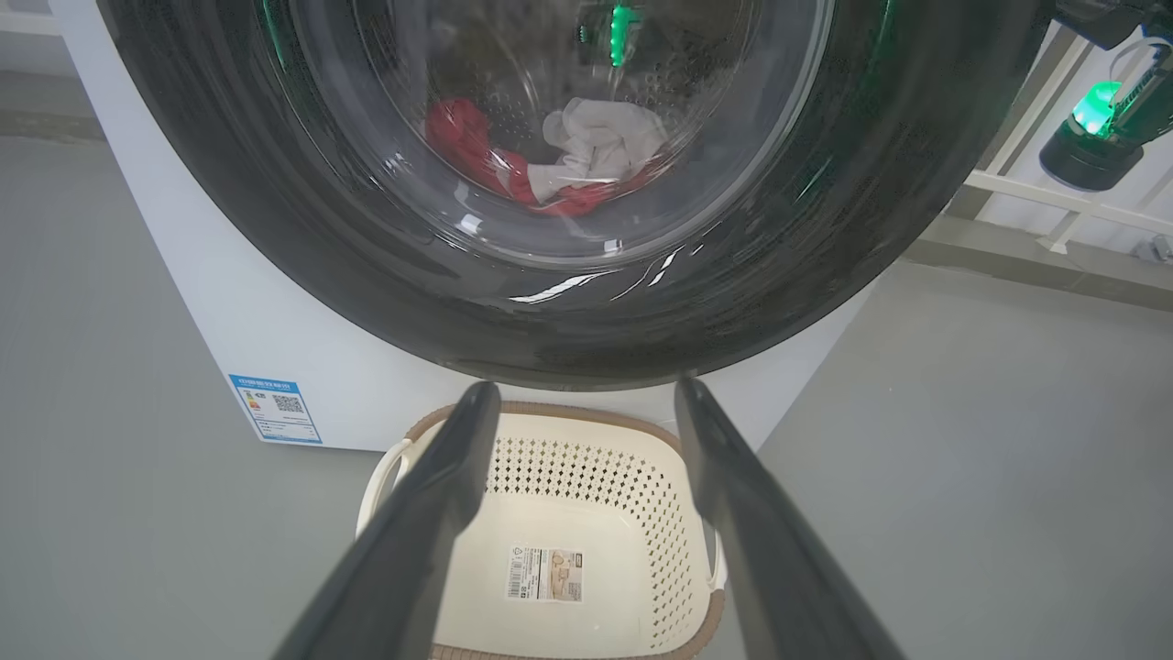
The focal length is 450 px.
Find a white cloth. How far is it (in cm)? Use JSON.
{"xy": [608, 134], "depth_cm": 40.8}
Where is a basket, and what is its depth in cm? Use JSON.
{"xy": [588, 496], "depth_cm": 53.4}
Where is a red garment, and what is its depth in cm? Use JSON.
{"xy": [458, 122], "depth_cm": 37.8}
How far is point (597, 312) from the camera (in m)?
0.342
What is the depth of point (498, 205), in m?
0.389
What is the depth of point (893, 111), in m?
0.241
